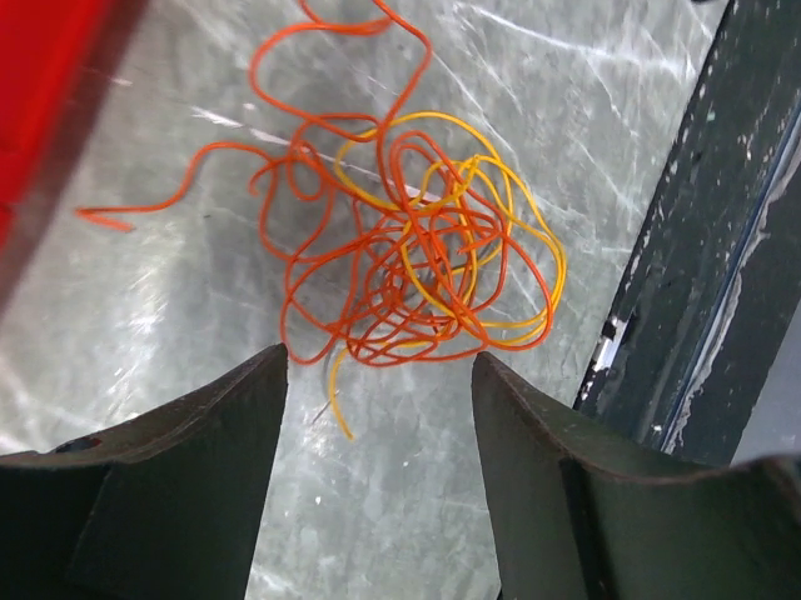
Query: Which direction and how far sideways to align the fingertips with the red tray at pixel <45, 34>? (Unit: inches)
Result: Left by 3.7 inches.
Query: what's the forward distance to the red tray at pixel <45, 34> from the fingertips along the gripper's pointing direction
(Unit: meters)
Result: 0.063 meters.
